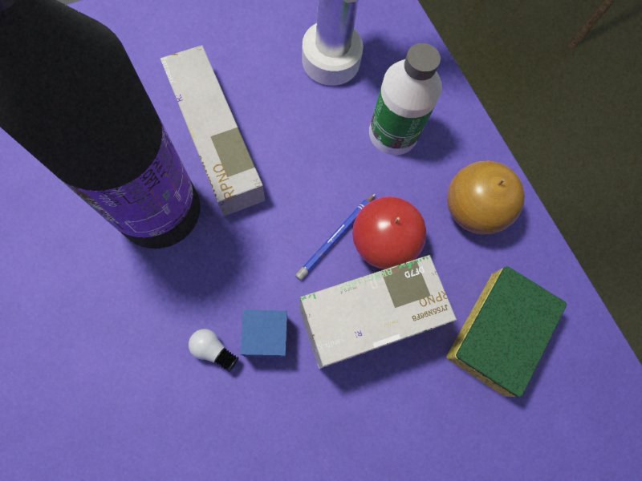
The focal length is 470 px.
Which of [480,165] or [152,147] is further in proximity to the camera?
[480,165]

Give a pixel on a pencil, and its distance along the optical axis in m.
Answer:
(331, 240), 0.498 m

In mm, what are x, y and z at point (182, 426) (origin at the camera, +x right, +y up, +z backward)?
(-130, -175, -445)

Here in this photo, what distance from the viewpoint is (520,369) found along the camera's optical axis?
1.454 feet

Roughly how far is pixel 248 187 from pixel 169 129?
13.6 centimetres

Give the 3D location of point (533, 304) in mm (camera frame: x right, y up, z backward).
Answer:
(207, -62, -462)

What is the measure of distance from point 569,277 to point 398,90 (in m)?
0.273

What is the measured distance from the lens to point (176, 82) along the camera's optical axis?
50.3 centimetres

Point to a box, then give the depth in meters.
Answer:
(375, 311), 0.416 meters

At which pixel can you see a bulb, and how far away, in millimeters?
[211, 349], 443 millimeters

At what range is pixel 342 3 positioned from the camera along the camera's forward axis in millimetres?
457

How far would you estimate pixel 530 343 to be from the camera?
45.1 centimetres

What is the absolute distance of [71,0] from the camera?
750mm

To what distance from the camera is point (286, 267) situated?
49.5 cm

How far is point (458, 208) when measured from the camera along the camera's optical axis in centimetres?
47.6

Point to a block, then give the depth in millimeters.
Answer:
(264, 333), 434 millimeters

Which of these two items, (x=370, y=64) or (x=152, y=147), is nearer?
(x=152, y=147)

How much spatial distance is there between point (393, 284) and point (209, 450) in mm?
230

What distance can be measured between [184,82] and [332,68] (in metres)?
0.162

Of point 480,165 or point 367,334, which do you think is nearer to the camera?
point 367,334

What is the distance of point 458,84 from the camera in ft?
1.879
